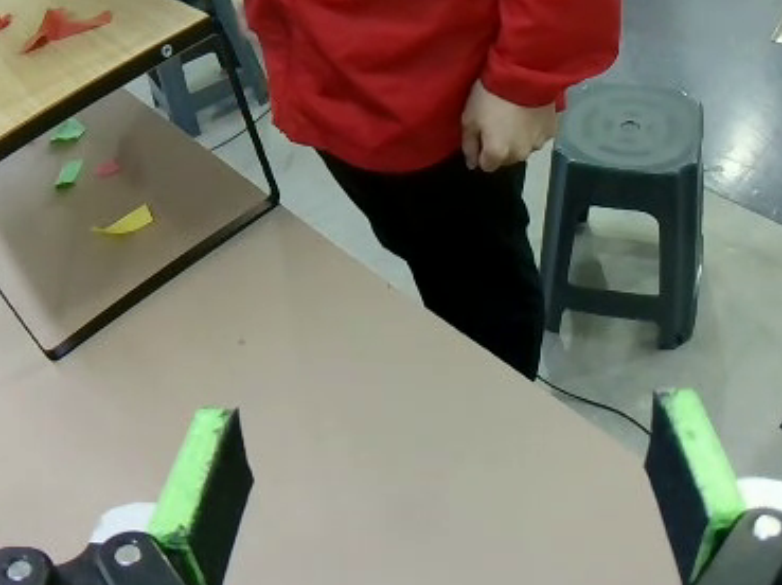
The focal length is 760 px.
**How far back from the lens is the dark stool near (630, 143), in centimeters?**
128.5

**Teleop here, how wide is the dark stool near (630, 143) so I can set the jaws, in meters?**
0.274

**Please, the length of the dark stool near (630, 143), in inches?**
17.0

